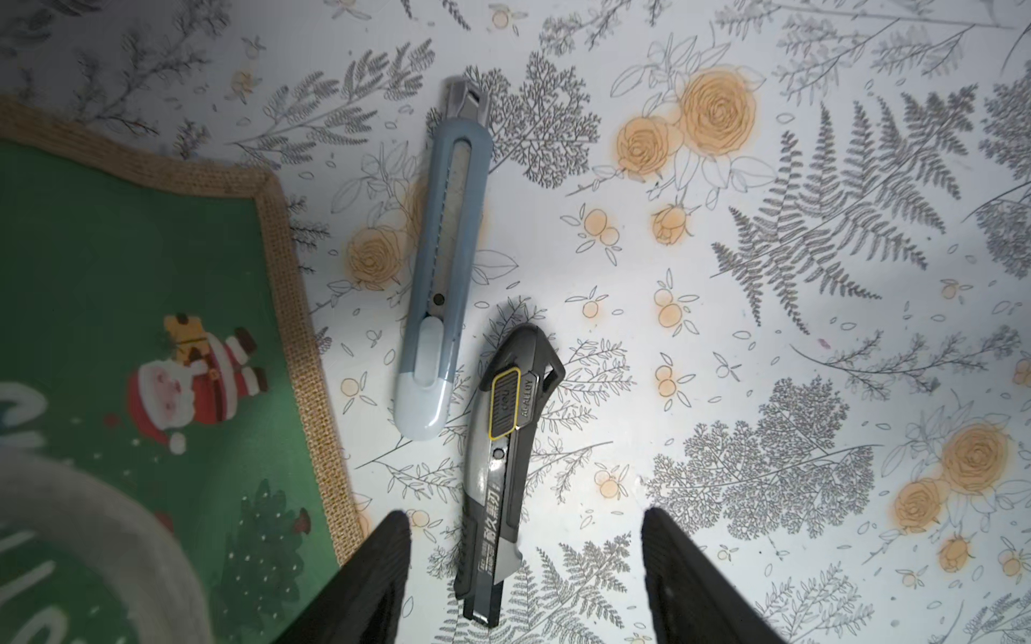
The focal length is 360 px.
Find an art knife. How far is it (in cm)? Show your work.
Position in the image: (463, 146)
Edges: (416, 256), (472, 265)
Size in the image = √((472 − 416)² + (265 − 256)²) = 57 px
True size ≈ 2.7 cm
Depth = focal length × true size / size in the image = 360 × 2.7 / 57 = 17.1 cm
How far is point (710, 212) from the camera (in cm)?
19.0
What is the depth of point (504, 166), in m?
0.18
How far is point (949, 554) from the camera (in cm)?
21.4
